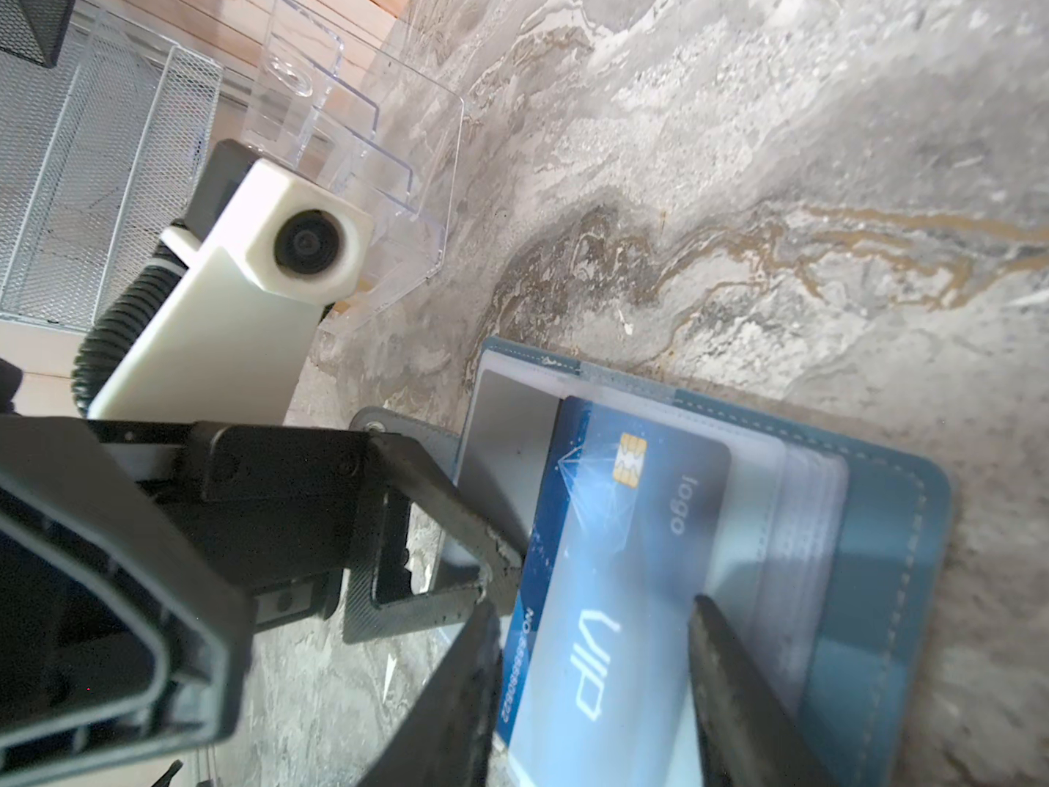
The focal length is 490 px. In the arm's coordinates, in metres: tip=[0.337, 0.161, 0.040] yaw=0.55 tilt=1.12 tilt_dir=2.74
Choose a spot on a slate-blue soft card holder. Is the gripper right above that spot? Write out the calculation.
Slate-blue soft card holder: pixel (893, 535)
Where the gripper would land: (648, 615)
Offset right in the picture ~ 0.049 m
Offset up in the picture ~ 0.015 m
Picture right, in the arm's axes = (cos(yaw), sin(yaw)) = (cos(0.55), sin(0.55)) = (0.853, 0.523)
Picture up, in the arm's axes = (-sin(yaw), cos(yaw)) = (-0.523, 0.853)
Move = offset right * picture right + offset up * picture up = 0.049 * (0.853, 0.523) + 0.015 * (-0.523, 0.853) = (0.034, 0.038) m
Goal = tip + move = (0.337, 0.161) + (0.034, 0.038) = (0.371, 0.199) m
Distance to move = sqrt(0.034**2 + 0.038**2) = 0.051 m
Lined up (within 0.02 m)? 0.051 >= 0.02, so no
